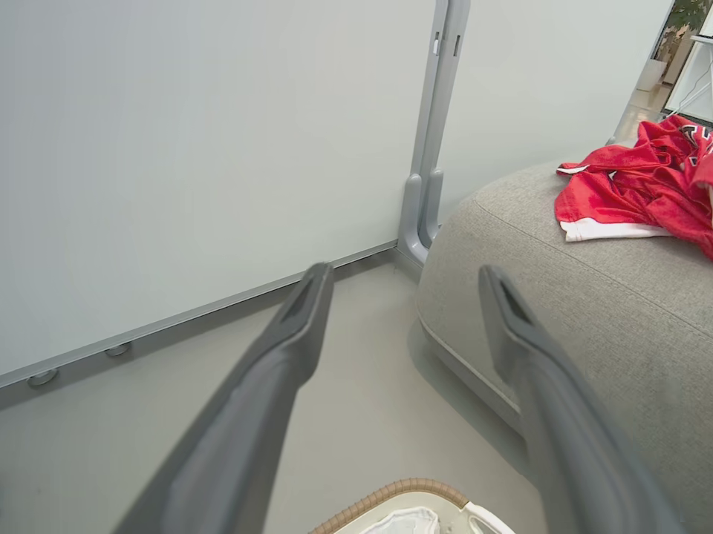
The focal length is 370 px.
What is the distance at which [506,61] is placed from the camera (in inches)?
28.55

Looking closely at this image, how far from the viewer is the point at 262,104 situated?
501mm

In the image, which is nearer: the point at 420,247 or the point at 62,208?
the point at 62,208

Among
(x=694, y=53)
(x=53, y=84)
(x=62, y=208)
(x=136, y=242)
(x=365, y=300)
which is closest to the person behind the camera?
(x=53, y=84)

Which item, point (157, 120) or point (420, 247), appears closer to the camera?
point (157, 120)

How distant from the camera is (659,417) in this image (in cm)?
31.5

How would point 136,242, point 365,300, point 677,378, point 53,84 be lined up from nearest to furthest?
1. point 677,378
2. point 53,84
3. point 136,242
4. point 365,300

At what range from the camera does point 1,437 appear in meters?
0.513

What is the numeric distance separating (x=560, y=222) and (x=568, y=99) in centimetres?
78.1

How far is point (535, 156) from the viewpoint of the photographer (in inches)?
39.68

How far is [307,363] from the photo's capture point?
8.7 cm

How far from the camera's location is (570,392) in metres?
0.064

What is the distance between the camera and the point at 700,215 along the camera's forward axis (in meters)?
0.324

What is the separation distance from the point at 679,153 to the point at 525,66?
1.704ft

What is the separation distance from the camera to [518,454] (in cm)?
52.8

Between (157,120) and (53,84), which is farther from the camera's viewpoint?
(157,120)

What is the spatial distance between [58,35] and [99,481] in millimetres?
507

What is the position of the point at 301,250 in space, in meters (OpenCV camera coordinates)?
(-0.098, -0.032, 0.687)

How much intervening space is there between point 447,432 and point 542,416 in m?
0.548

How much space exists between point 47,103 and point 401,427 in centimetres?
58.7

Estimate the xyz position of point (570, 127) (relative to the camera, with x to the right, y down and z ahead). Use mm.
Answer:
(658, -433, 1034)

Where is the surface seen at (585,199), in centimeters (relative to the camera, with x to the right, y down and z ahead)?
(27.4, -8.0, 40.2)

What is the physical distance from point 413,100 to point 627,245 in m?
0.445
